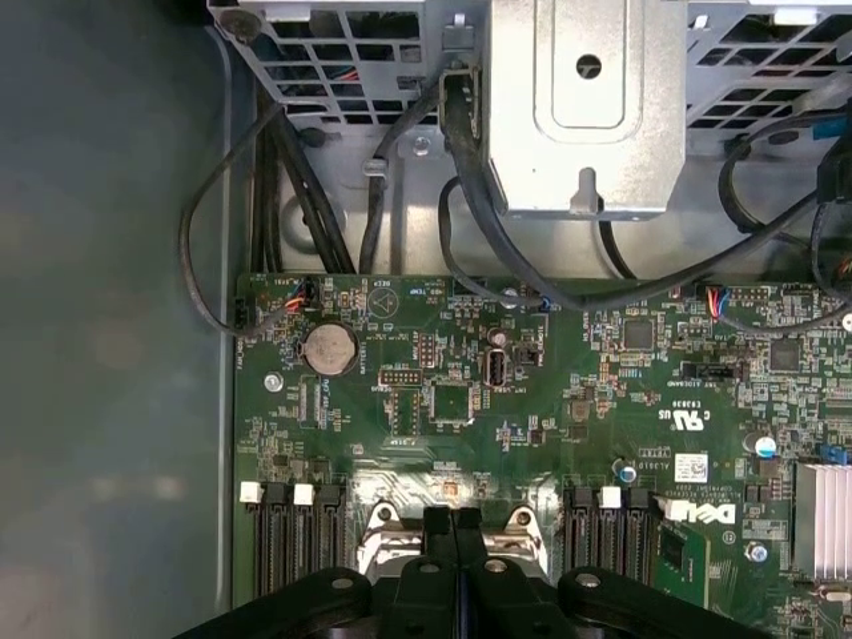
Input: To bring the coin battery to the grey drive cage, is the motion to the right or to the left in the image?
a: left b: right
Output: b
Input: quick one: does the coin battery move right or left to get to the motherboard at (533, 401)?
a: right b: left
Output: a
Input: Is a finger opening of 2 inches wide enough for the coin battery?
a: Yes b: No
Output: a
